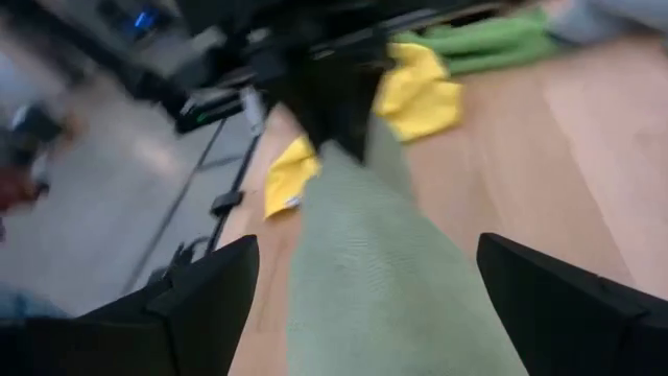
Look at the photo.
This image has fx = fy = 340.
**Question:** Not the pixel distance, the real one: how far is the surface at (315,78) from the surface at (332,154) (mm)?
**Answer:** 40 mm

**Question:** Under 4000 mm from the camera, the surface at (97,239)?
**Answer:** Yes

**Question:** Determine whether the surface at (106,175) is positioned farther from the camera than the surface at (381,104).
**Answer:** Yes

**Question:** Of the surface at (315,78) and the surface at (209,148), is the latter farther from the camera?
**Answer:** Yes

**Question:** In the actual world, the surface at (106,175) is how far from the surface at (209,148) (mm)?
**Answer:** 1392 mm

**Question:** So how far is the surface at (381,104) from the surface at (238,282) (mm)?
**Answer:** 393 mm

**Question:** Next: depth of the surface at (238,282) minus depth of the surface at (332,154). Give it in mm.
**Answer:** -97 mm

